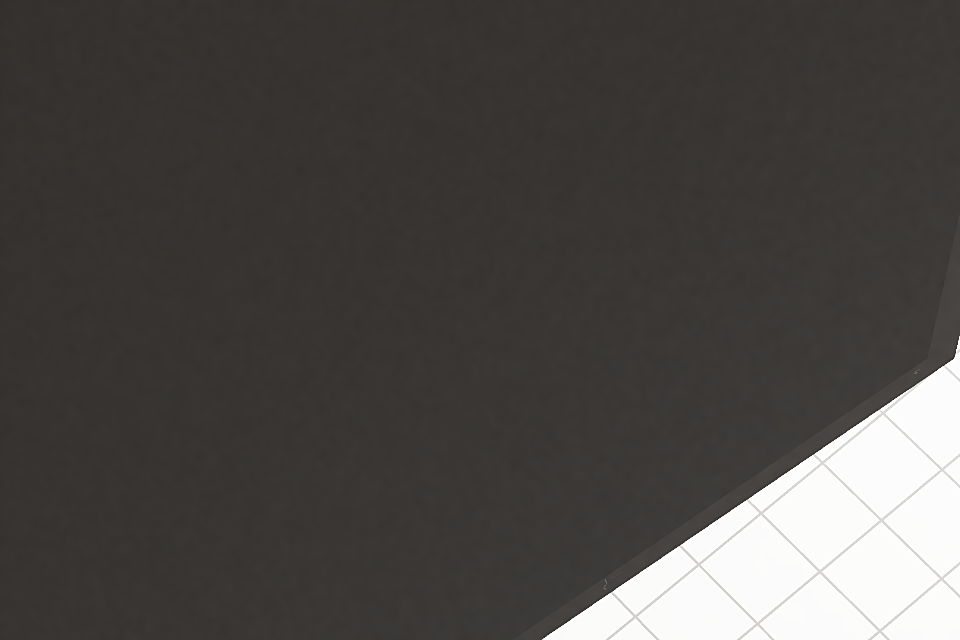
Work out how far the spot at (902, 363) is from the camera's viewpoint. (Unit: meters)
0.663 metres
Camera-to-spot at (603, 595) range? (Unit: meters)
0.657 metres
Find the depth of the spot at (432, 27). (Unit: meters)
0.444 metres
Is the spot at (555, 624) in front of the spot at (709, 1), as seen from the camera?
No
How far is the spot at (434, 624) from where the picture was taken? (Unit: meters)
0.610 metres
